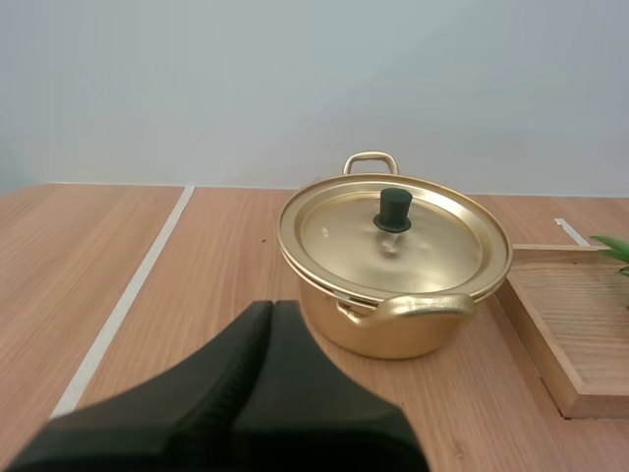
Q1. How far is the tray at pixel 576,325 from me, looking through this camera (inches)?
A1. The camera is 11.7 inches from the tray at pixel 576,325.

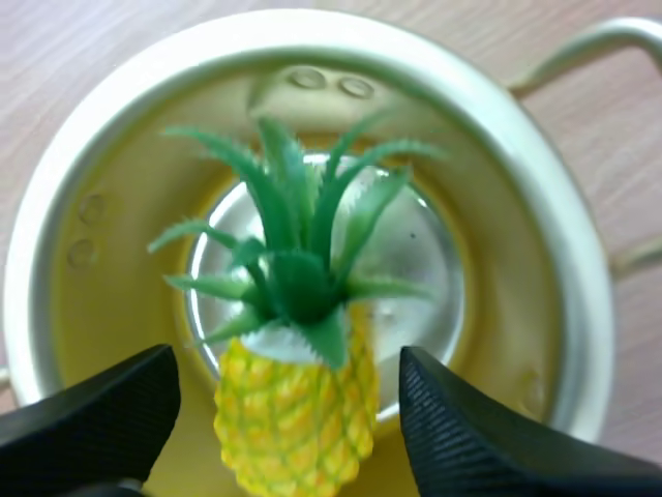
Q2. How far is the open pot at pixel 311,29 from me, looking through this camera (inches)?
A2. The camera is 3.9 inches from the open pot at pixel 311,29.

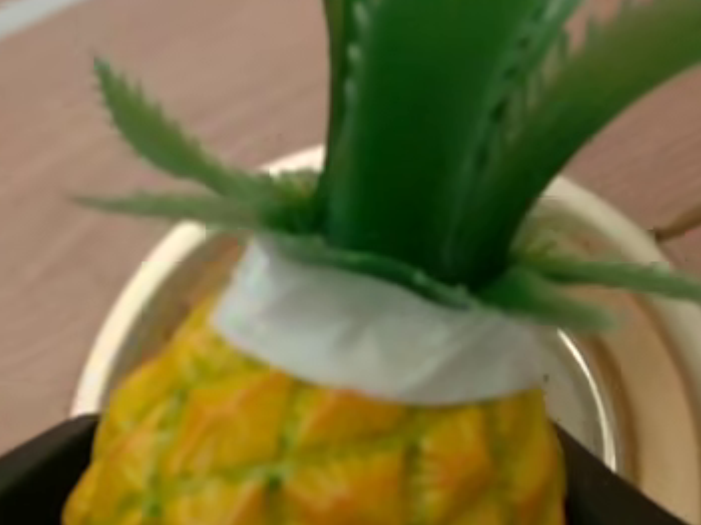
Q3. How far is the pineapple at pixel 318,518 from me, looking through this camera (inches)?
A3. The camera is 2.9 inches from the pineapple at pixel 318,518.

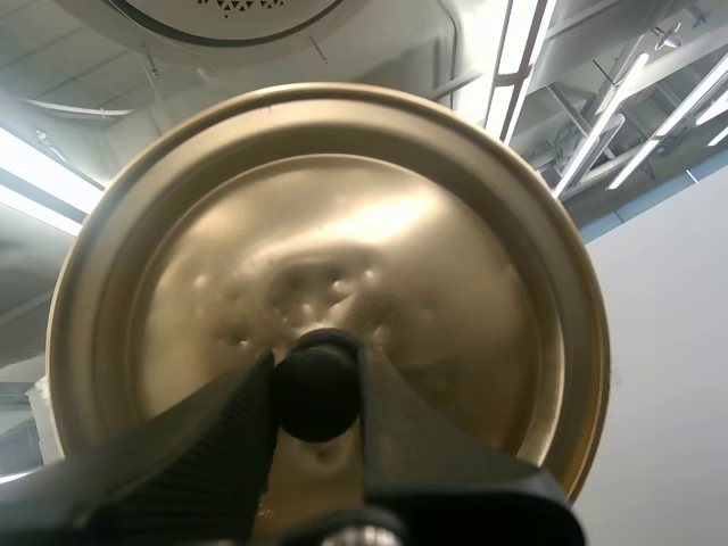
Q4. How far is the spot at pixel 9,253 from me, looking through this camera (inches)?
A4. The camera is 95.2 inches from the spot at pixel 9,253.

